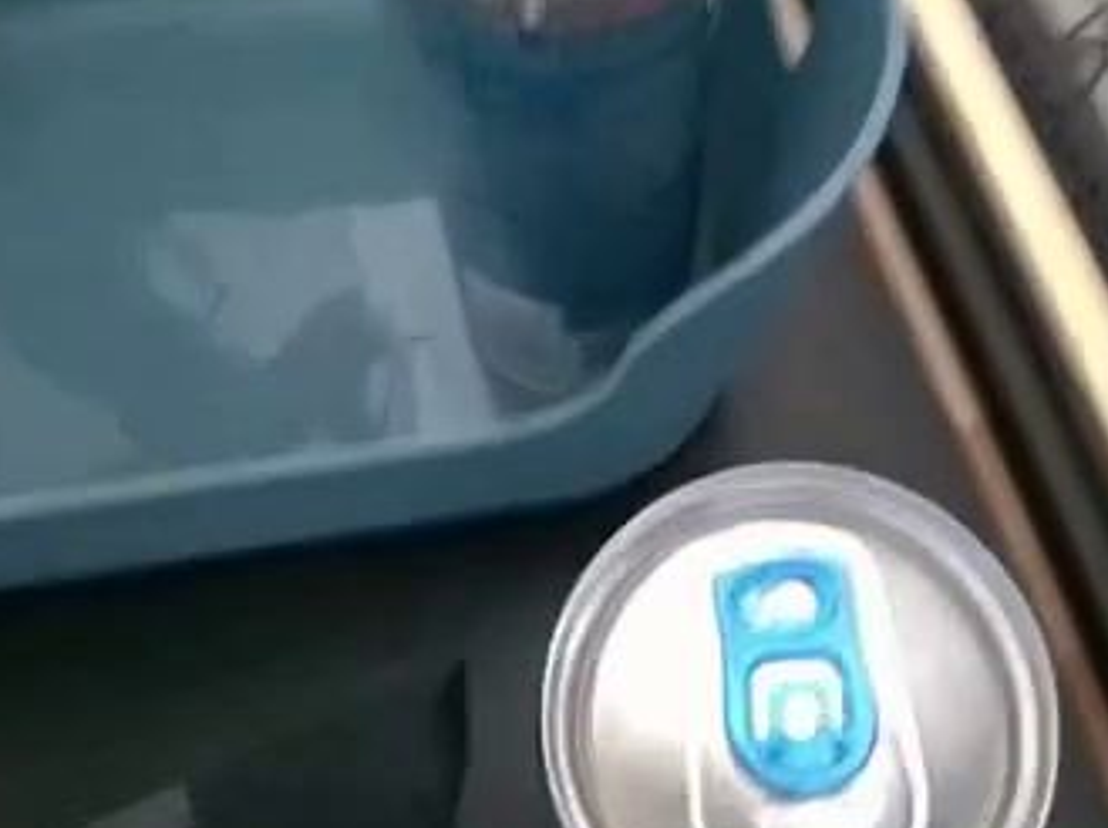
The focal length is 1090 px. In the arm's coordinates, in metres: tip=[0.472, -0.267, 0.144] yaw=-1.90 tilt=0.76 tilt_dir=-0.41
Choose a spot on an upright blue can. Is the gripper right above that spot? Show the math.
Upright blue can: at (803, 732)
Going straight down, the gripper lands at: (795, 711)
Offset right in the image ≈ 0.001 m
Offset up in the image ≈ -0.003 m
Image right, in the arm's axes = (cos(yaw), sin(yaw)) = (cos(-1.90), sin(-1.90)) = (-0.323, -0.946)
Image up, in the arm's axes = (-sin(yaw), cos(yaw)) = (0.946, -0.323)
Move = offset right × image right + offset up × image up = 0.001 × (-0.323, -0.946) + (-0.003) × (0.946, -0.323) = (-0.003, 0.000) m
Target = tip + move = (0.472, -0.267) + (-0.003, 0.000) = (0.469, -0.267) m
Length of the move = √((-0.003)² + 0.000²) = 0.003 m
Lined up (within 0.02 m)? 0.003 < 0.02, so yes
